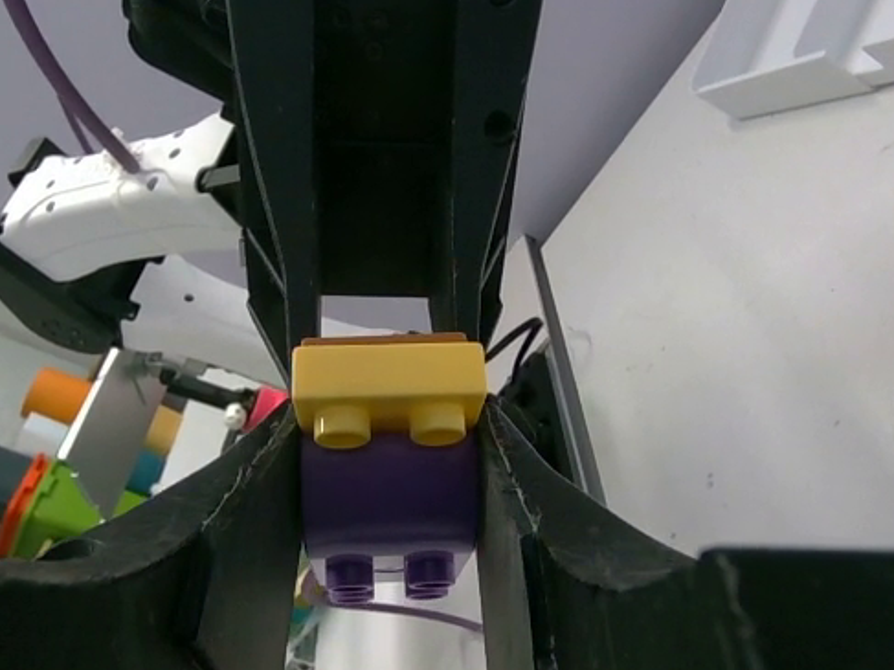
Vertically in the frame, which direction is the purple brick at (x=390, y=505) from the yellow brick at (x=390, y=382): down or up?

down

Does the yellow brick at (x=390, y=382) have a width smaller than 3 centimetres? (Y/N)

Y

